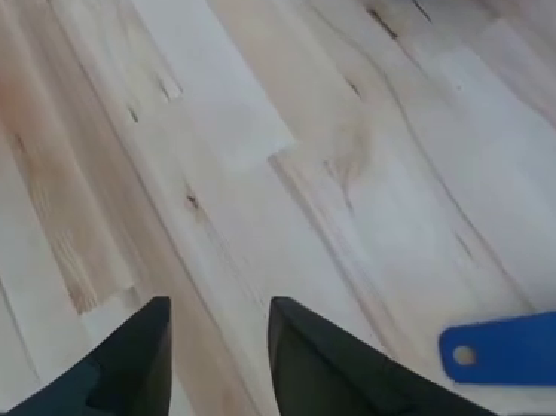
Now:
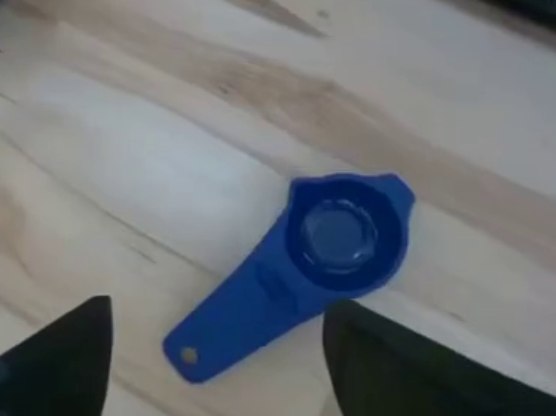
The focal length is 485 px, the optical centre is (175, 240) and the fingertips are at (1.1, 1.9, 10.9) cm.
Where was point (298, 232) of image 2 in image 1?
out of view
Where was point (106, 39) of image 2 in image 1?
[540, 53]
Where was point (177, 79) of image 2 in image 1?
out of view
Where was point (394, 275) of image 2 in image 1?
out of view
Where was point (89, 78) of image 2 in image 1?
[501, 80]
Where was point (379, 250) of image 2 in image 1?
out of view
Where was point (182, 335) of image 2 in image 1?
[465, 336]
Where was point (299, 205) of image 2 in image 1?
out of view
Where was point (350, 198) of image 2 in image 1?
out of view
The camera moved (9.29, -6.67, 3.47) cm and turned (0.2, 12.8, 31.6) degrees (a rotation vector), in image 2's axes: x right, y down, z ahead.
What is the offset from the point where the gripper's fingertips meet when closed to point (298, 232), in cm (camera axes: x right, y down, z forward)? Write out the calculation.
Same point in image 1: out of view, so can't triangulate
Estimated depth ≈ 21.1 cm
Right of the camera = (x − centre x) × depth / focal length = (298 − 175) × 21.1 / 485 = 5.4 cm
Down from the camera = (y − centre y) × depth / focal length = (232 − 240) × 21.1 / 485 = -0.3 cm
From the fingertips = (right, down, depth) − fingertips = (5.4, -0.3, 21.1) − (1.1, 1.9, 10.9) = (4.3, -2.2, 10.2) cm
Between the fingers? no
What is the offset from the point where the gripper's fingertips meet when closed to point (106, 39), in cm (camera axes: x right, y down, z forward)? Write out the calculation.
Same point in image 1: (540, 53)
Lens distortion: small
With the camera's turn undone = (540, 53) rotated by (-0.2, -12.8, -31.6) degrees = (268, -46)
Disparity in x = 268 − 106 = 162 px
Pixels from centre = 268 − 175 = 93 px
Depth = (focal length × move right − pixels from centre × move ahead) / disparity = (485 × 9.29 − 93 × 3.47) / 162 = (4505.65 − 322.71) / 162 = 4182.94 / 162 = 25.8 cm
Right of the camera = (x − centre x) × depth / focal length = (106 − 175) × 25.8 / 485 = -3.7 cm
Down from the camera = (y − centre y) × depth / focal length = (39 − 240) × 25.8 / 485 = -10.7 cm
From the fingertips = (right, down, depth) − fingertips = (-3.7, -10.7, 25.8) − (1.1, 1.9, 10.9) = (-4.8, -12.6, 14.9) cm
Between the fingers? no
